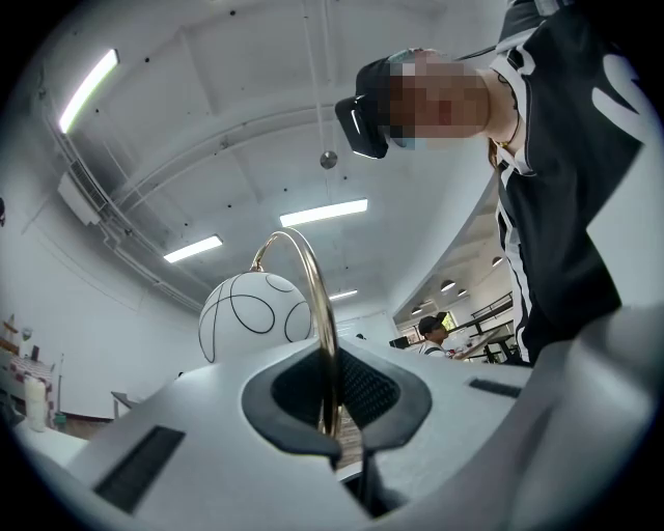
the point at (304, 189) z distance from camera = 2.54 m
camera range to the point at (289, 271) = 4.57 m
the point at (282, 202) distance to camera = 2.66 m
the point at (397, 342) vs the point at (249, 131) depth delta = 1.85 m
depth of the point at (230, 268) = 3.77 m
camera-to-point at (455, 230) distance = 2.01 m
